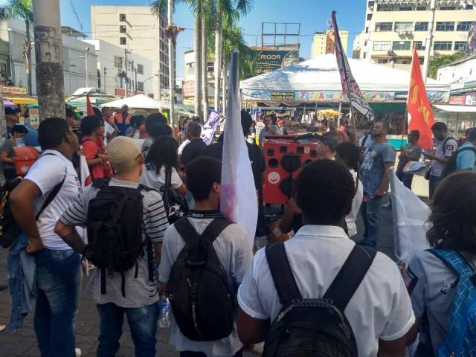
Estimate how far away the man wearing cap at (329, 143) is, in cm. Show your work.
Endpoints: (328, 131), (328, 159)
Physical span ≈ 30.4 cm
Span in the image = 159 - 131 = 28 px
Focal length ≈ 360 px
Depth = focal length × physical span / span in the image = 360 × 30.4 / 28 = 390.9 cm
